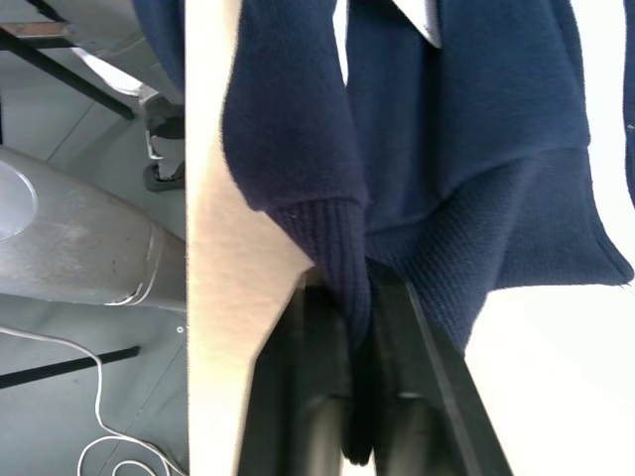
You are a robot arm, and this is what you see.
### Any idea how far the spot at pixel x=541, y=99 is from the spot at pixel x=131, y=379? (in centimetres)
Roughly 91.8 cm

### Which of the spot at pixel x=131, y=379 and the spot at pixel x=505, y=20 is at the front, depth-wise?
The spot at pixel x=505, y=20

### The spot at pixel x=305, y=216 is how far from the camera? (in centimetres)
Roughly 7.5 cm

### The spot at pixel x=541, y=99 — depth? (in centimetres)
Roughly 10.2 cm

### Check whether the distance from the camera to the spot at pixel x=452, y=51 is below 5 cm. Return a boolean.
False

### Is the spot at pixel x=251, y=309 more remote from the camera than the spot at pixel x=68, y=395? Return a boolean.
False

